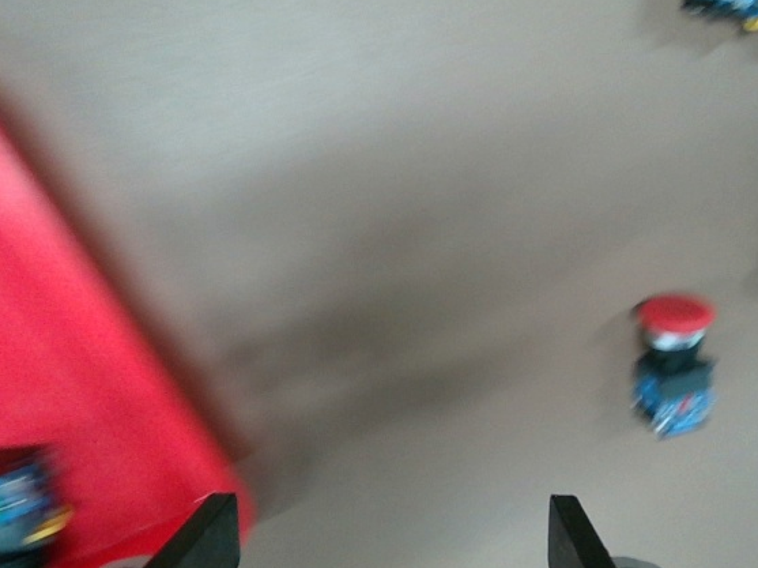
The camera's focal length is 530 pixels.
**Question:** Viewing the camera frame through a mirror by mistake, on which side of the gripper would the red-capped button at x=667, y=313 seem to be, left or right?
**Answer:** Left.

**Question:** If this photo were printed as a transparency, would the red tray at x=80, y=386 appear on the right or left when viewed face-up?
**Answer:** Left.

